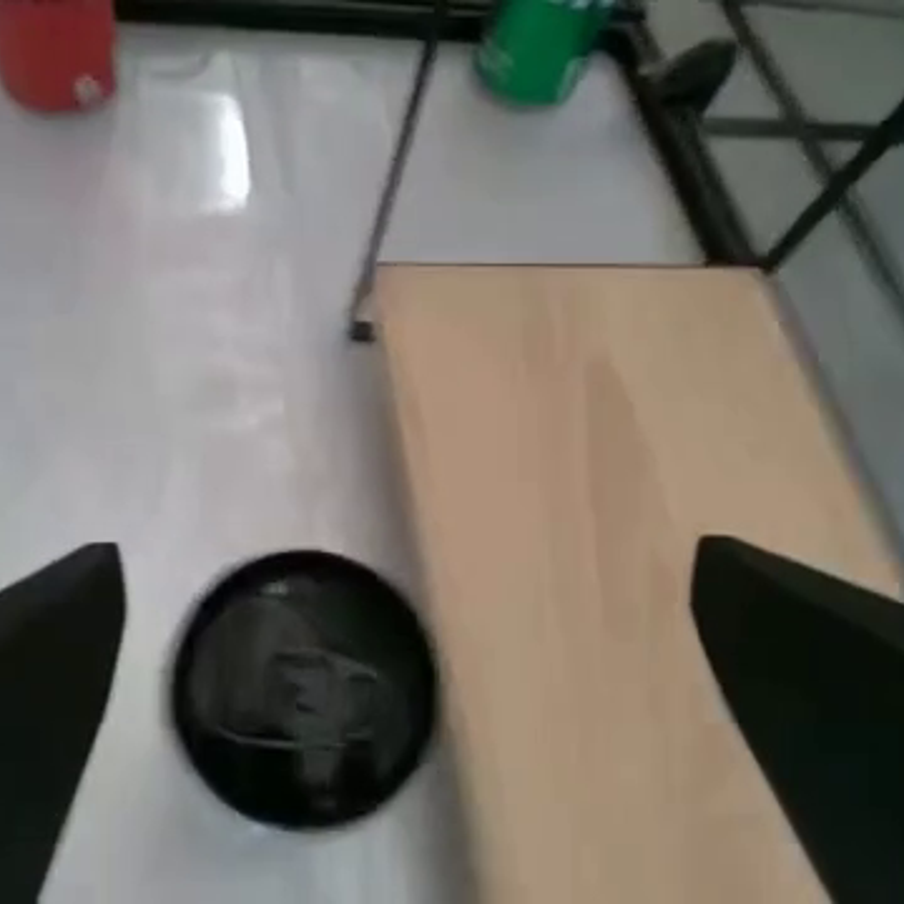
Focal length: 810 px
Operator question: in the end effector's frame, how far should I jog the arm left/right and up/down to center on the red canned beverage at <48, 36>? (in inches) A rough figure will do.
left 6 inches / up 4 inches

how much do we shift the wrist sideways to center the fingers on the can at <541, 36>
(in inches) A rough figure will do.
right 4 inches

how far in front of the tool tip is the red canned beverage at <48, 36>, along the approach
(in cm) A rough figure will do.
34 centimetres

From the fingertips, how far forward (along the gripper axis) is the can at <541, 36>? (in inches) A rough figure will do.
16 inches

